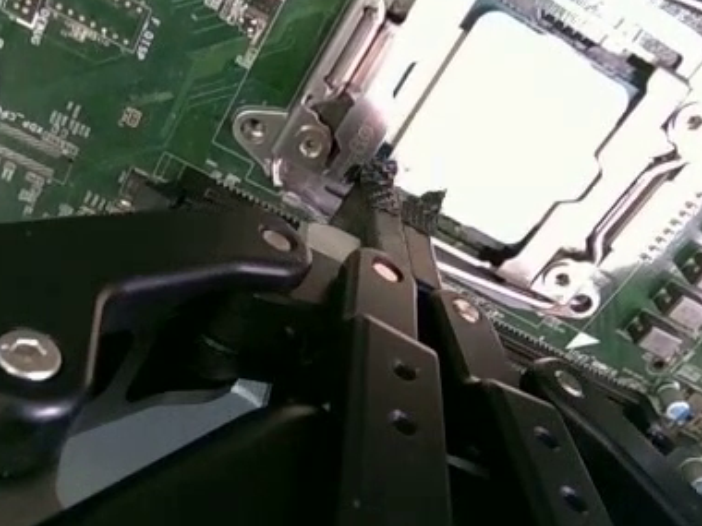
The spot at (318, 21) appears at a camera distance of 0.155 m.
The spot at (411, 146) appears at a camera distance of 0.161 m.
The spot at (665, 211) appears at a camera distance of 0.175 m.
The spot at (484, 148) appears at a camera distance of 0.161 m.
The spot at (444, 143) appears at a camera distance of 0.160 m.
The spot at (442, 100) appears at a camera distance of 0.155 m.
